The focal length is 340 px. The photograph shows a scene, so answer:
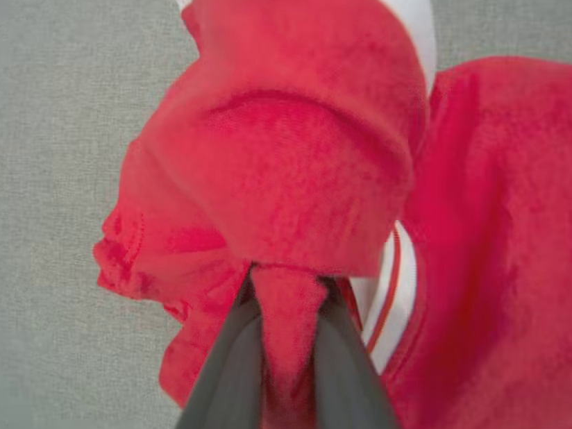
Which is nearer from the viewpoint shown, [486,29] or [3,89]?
[486,29]

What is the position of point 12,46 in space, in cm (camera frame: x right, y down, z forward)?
(-18.4, -11.4, 22.0)

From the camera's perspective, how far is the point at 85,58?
0.20 metres

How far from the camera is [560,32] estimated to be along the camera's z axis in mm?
146

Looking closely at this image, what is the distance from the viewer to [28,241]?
0.20 metres

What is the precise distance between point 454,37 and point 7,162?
26.5cm

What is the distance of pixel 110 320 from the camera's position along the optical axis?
18.7 centimetres

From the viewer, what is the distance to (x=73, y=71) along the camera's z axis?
0.672 ft

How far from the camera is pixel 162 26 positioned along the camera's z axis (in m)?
0.19

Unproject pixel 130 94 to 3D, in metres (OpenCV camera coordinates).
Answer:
(-0.089, -0.069, 0.194)

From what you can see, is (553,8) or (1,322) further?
(1,322)

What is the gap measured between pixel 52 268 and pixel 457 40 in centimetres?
24.7

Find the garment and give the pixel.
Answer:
(303, 150)

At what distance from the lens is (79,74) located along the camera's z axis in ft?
0.67

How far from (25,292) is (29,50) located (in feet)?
0.52

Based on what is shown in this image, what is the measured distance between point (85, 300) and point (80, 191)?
0.06 m

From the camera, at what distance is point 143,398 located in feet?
0.60
